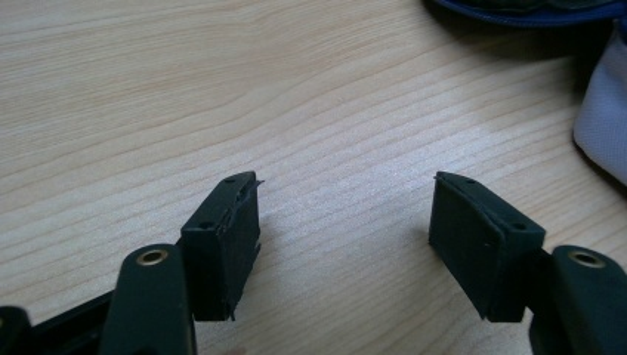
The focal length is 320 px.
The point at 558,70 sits 147mm from the camera.
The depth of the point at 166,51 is 155mm.
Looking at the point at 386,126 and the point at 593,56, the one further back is the point at 593,56.
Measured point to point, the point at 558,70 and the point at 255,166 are 145mm apart.
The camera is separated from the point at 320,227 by 110mm.
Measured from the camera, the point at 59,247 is 106mm away.
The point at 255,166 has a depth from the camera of 122mm.
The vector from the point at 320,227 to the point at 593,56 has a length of 156mm.
